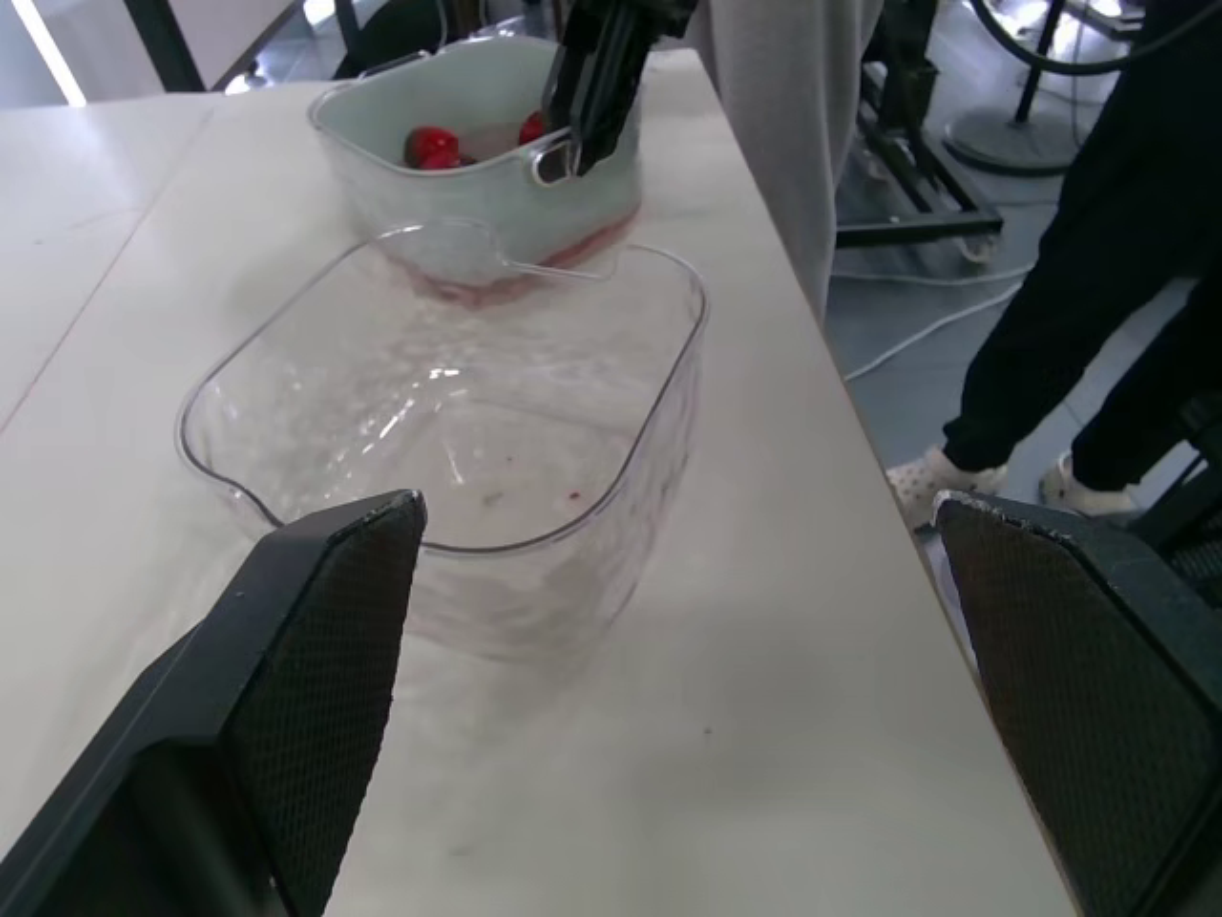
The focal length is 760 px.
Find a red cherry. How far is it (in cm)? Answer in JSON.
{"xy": [426, 142], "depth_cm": 43.5}
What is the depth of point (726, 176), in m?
0.488
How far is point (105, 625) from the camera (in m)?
0.269
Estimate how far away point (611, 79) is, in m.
0.331
